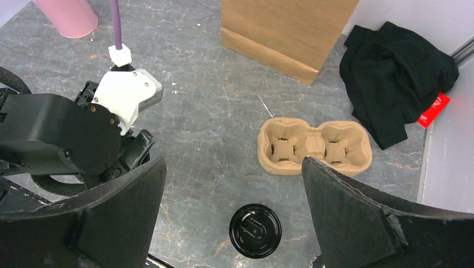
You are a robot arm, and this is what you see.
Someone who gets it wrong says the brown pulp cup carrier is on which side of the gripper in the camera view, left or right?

left

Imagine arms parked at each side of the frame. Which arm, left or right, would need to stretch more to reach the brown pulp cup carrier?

left

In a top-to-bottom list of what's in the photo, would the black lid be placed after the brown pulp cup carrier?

yes

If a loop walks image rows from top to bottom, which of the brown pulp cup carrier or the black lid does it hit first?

the brown pulp cup carrier

